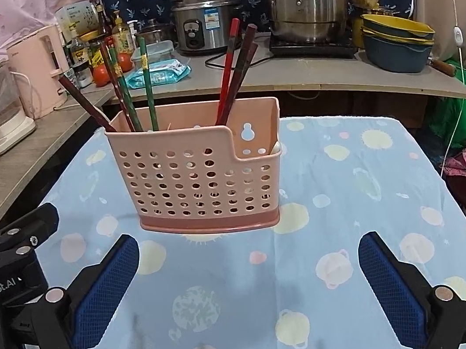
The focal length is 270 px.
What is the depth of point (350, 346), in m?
0.198
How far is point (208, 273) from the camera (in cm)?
28.0
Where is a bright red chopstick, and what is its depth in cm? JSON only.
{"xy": [236, 22], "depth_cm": 26.2}
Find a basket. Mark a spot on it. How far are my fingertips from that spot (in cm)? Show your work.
Where the fingertips would meet: pixel (251, 236), depth ≈ 12.9 cm
Basket: pixel (192, 176), depth ≈ 28.2 cm
Forward = object depth − fingertip depth = 28.2 − 12.9 = 15.3 cm
Right of the fingertips ≈ -6.0 cm
Down from the fingertips ≈ -2.1 cm
Total distance = √(forward² + right² + down²) = √(15.3² + (-6.0)² + (-2.1)²) = 16.6 cm
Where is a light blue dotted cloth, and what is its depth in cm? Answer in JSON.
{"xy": [265, 330], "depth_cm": 22.3}
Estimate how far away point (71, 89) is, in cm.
21.4
